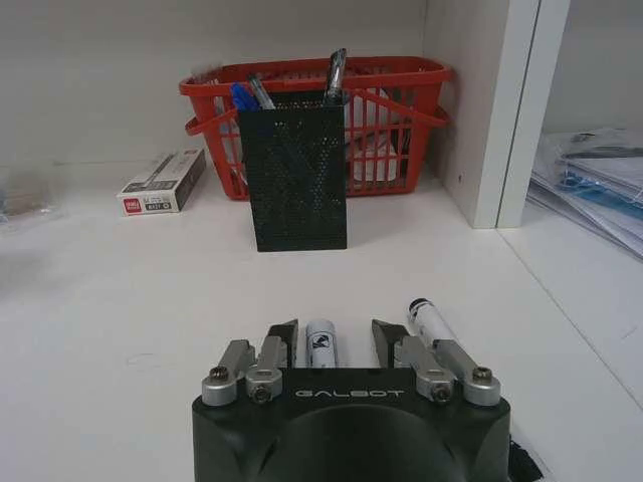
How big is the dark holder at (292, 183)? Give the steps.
True size ≈ 13.0 cm
Edges: (290, 92), (295, 249)
Size in pixels = √((295 - 290)² + (249 - 92)²) = 157 px
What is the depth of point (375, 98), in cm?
32.2
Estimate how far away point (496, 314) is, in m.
0.24
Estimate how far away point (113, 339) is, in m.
0.23
